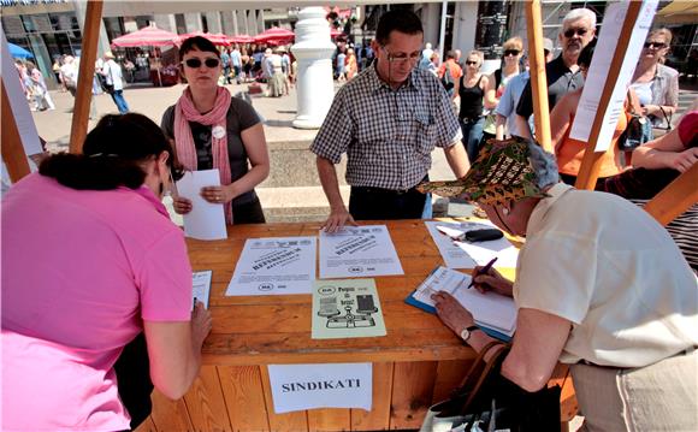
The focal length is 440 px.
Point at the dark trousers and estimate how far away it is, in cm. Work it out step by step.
Pixel: (385, 203)
Edge pixels: (349, 203), (424, 203)
Size in the image = 424 - 349 = 75 px
Physical size: about 34.2 cm
Depth = focal length * physical size / size in the image = 440 * 34.2 / 75 = 200.6 cm
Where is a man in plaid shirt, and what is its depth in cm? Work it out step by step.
Pixel: (388, 130)
Edge pixels: (366, 219), (414, 15)
Size in the image = sqrt((414 - 366)^2 + (219 - 15)^2) = 210 px
Physical size: about 91.5 cm
Depth = focal length * physical size / size in the image = 440 * 91.5 / 210 = 191.7 cm
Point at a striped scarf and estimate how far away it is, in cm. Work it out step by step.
Pixel: (216, 143)
Edge pixels: (188, 88), (229, 223)
Size in the image = sqrt((229 - 188)^2 + (223 - 88)^2) = 141 px
Physical size: about 56.5 cm
Depth = focal length * physical size / size in the image = 440 * 56.5 / 141 = 176.3 cm
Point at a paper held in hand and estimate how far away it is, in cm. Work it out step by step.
Pixel: (471, 299)
Edge pixels: (423, 282), (515, 321)
Size in the image = sqrt((515 - 423)^2 + (321 - 282)^2) = 100 px
Physical size: about 30.6 cm
Depth = focal length * physical size / size in the image = 440 * 30.6 / 100 = 134.6 cm
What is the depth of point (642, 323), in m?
1.038
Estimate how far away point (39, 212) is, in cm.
94.3
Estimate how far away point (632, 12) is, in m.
1.387
